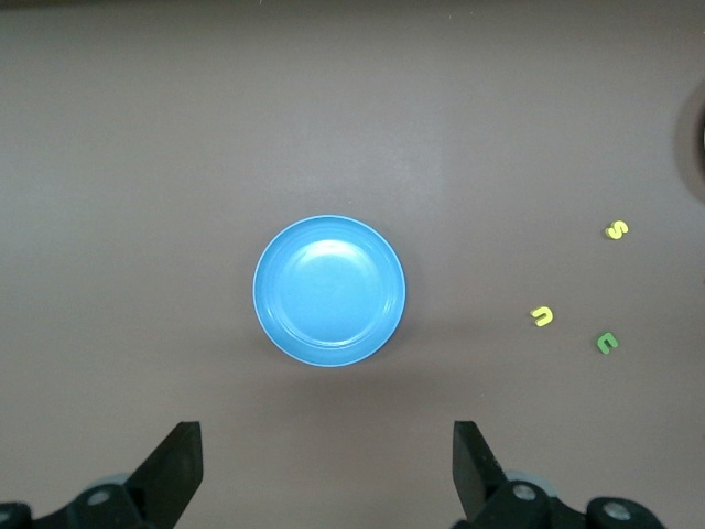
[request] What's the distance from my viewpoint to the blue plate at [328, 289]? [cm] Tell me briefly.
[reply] About 57 cm.
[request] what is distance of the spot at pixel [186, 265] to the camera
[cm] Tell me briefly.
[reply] Somewhere near 58 cm.
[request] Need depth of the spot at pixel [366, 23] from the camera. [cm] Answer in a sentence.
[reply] It's roughly 55 cm from the lens.
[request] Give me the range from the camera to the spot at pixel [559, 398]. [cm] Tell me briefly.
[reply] 58 cm.
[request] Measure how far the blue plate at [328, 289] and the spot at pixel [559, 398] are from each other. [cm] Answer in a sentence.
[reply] They're about 35 cm apart.
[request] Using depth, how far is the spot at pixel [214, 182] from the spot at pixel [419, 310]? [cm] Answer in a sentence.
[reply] The distance is about 32 cm.
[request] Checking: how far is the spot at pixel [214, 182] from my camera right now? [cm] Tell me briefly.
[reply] 57 cm or so.
